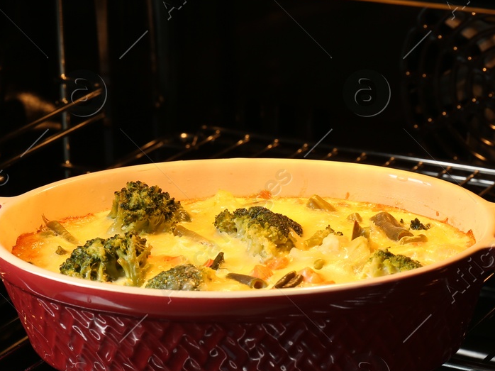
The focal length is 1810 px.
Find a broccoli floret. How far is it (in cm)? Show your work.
Location: (260, 229)
Edge pixels: (215, 219), (301, 235)
Span in pixels = √((301 - 215)² + (235 - 219)²) = 87 px
Physical span ≈ 4.6 cm
Distance from the camera = focal length × physical span / span in pixels = 1810 × 4.6 / 87 = 95.7 cm
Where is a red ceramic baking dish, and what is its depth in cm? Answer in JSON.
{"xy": [252, 318], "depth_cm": 84.1}
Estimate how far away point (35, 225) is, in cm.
97.4
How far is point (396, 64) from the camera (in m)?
1.095
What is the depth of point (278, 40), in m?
1.131
